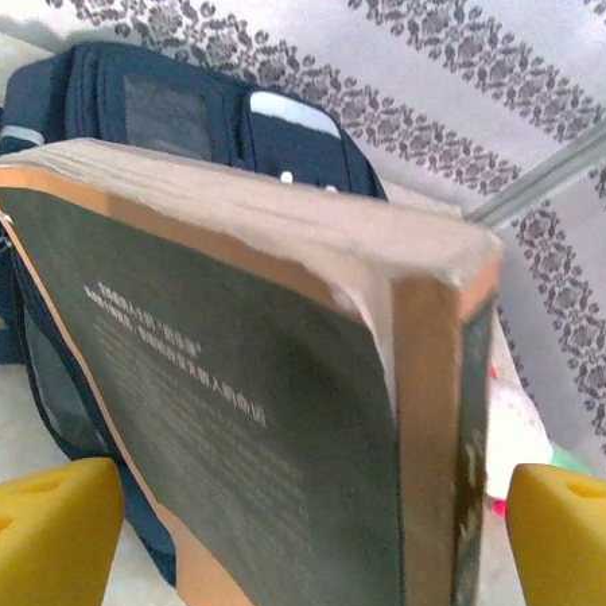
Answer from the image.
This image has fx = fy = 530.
need to line up on the book, how much each way
Answer in a sentence.
Answer:
You point straight at the book after moving 0.5 centimeters to the left and 3.2 centimeters up.
Lining up with the bag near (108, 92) — what's the left/right and up/down move for the gripper? Answer in a sentence.
Answer:
Getting the TCP in line with the bag takes 16.7 centimeters to the left and 3.3 centimeters up.
